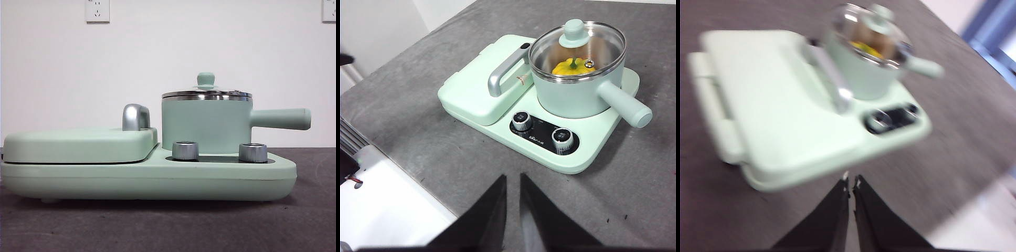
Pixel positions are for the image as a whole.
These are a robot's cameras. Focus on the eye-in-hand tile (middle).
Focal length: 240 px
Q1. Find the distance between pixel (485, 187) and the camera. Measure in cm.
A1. 43.1

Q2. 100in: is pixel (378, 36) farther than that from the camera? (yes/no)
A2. no

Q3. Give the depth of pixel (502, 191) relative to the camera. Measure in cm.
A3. 10.1

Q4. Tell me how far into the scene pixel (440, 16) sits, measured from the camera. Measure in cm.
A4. 134.6

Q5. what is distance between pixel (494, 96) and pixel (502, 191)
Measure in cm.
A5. 35.9

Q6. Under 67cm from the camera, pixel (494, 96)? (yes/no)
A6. yes

